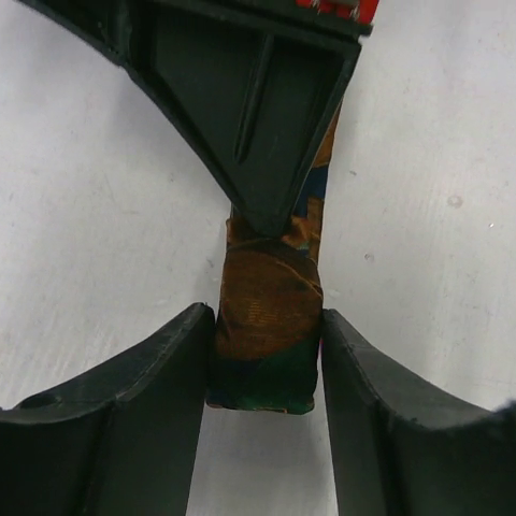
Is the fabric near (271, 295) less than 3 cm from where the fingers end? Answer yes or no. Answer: Yes.
